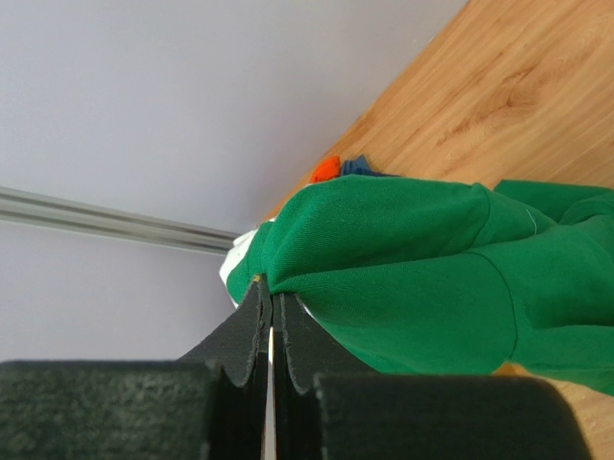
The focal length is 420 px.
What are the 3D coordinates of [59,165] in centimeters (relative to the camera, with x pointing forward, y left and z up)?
(49.7, 31.1, 8.1)

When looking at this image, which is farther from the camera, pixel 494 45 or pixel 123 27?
pixel 494 45

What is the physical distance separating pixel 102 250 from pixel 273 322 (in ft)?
1.81

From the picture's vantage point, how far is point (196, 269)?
2.212 ft

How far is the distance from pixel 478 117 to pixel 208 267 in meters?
0.46

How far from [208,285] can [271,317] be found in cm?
59.0

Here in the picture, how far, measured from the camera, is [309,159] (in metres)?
0.68

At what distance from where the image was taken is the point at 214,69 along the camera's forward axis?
481 millimetres

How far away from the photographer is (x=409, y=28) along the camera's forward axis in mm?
542

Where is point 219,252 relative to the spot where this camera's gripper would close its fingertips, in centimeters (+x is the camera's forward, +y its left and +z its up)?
(58.1, 14.4, -1.9)

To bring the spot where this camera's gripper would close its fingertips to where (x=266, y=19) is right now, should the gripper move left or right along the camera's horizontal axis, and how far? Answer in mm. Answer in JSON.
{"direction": "left", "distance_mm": 33}

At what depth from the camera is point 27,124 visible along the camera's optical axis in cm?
44.0

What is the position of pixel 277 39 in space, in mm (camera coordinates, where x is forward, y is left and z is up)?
(483, 35, 222)

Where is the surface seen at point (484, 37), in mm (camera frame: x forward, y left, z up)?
(521, -214, 234)

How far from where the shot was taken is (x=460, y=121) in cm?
52.4

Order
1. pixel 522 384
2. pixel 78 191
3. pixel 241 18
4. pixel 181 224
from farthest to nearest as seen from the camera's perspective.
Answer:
pixel 181 224 > pixel 78 191 > pixel 241 18 > pixel 522 384

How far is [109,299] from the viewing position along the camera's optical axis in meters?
0.54

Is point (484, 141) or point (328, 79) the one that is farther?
point (328, 79)

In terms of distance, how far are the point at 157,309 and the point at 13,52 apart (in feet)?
1.17

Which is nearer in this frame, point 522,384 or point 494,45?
point 522,384

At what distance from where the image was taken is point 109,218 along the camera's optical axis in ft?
1.92

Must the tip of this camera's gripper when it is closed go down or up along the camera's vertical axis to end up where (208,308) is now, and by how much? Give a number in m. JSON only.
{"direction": "down", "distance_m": 0.102}

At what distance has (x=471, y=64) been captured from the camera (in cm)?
52.5

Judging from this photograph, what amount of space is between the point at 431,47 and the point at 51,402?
0.63 metres

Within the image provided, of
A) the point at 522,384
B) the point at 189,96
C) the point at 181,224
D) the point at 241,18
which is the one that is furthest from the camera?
the point at 181,224

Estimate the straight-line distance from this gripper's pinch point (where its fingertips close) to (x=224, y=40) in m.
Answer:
0.39

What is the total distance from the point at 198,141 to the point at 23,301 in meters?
0.29
